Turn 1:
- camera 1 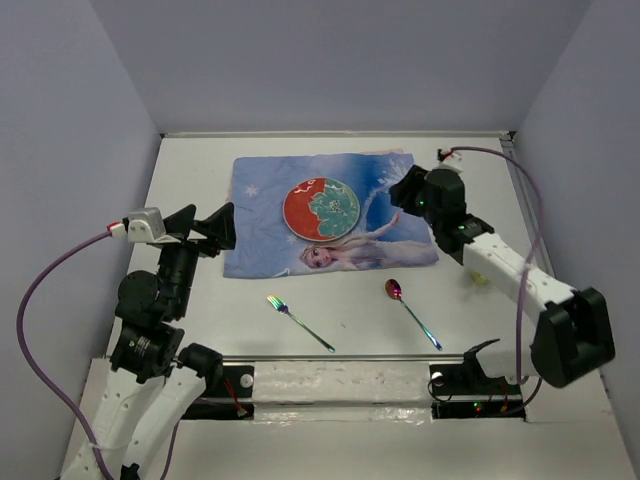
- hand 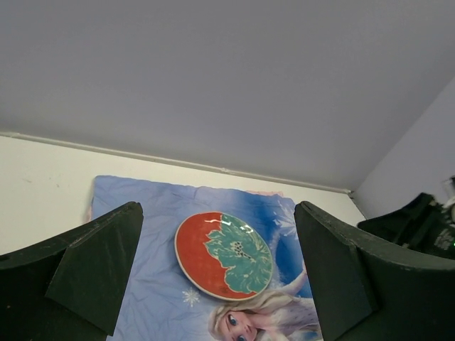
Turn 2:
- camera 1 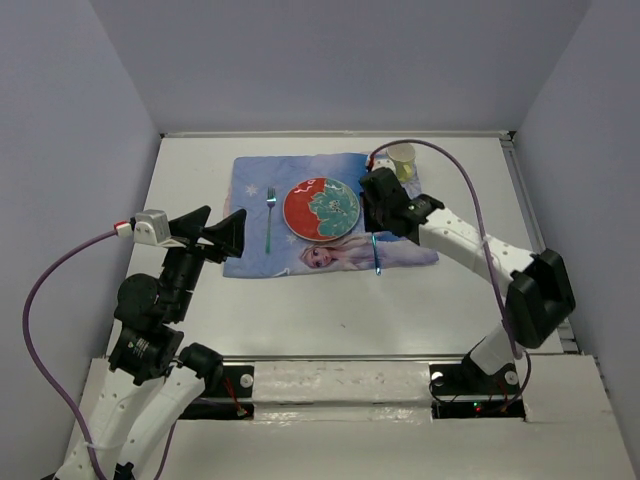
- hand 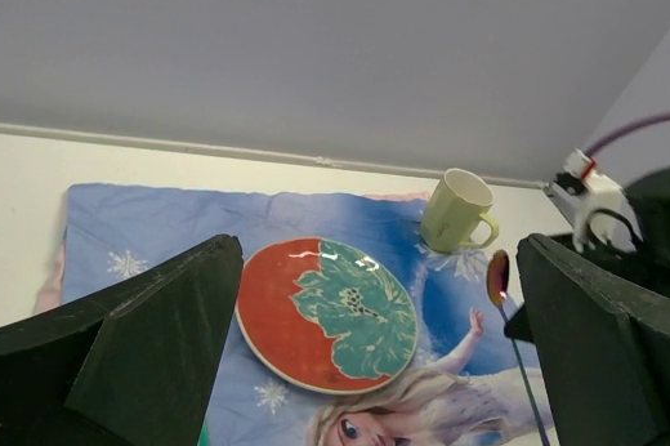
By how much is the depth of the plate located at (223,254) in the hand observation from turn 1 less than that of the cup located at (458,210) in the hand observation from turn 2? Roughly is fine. 130 mm
